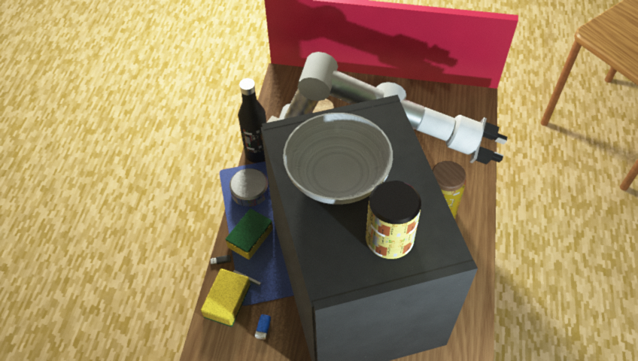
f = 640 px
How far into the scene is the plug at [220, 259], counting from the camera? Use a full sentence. Seen from the camera, the plug at [220, 259] lies at a depth of 132.6 centimetres.
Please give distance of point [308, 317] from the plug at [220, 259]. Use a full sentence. The estimated distance from the plug at [220, 259] to point [308, 317] is 35.6 centimetres.
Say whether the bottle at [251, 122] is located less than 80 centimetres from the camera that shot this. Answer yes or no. no
